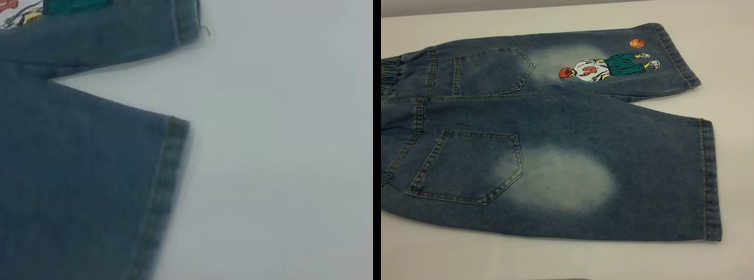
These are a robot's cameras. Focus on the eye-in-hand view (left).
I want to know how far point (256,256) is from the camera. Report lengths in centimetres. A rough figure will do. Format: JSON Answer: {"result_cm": 46}
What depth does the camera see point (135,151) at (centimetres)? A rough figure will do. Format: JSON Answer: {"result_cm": 51}
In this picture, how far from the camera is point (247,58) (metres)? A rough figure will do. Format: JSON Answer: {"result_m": 0.54}
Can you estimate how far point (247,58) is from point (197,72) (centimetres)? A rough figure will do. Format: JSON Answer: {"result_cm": 4}
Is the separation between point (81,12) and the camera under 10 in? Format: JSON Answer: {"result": false}
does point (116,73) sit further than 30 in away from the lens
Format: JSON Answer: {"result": false}
